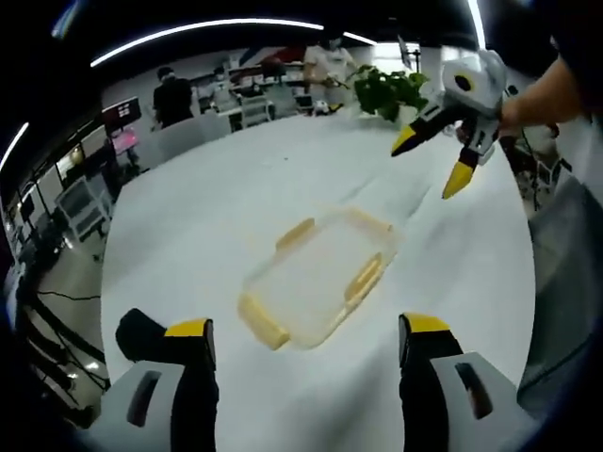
What distance separates the spot at (453, 121) from the camera? Reply in plain English. -> Somewhere near 7.3 in.
What distance separates the spot at (327, 117) from the camera? Reply in plain English. -> Somewhere near 37.9 in.
What distance separates the spot at (390, 156) from the camera? Reply in plain English. -> Somewhere near 18.3 in.
What distance separates the spot at (148, 125) from the camera? Reply in plain English. -> Somewhere near 80.1 in.
What distance separates the spot at (225, 355) from the camera? Reply in plain English. -> Somewhere near 5.9 in.
